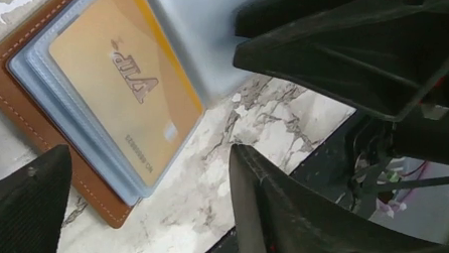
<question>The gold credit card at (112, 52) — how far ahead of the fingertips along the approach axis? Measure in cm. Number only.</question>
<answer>5.4</answer>
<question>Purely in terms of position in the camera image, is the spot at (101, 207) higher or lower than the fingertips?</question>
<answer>lower</answer>
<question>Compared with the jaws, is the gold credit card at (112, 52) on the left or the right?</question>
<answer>left</answer>
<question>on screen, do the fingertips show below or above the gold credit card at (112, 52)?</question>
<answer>below</answer>
